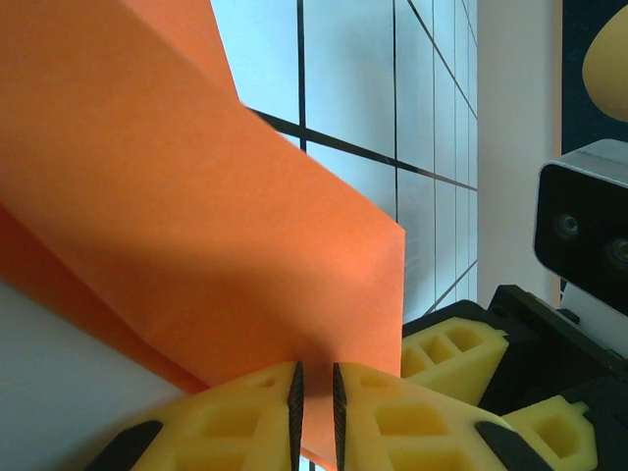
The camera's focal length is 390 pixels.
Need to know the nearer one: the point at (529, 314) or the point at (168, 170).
The point at (168, 170)
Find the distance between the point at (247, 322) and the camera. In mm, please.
81 millimeters
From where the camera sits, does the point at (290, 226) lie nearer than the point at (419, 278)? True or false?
True
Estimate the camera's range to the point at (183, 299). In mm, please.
74 millimeters
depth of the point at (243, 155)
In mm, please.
70 millimeters
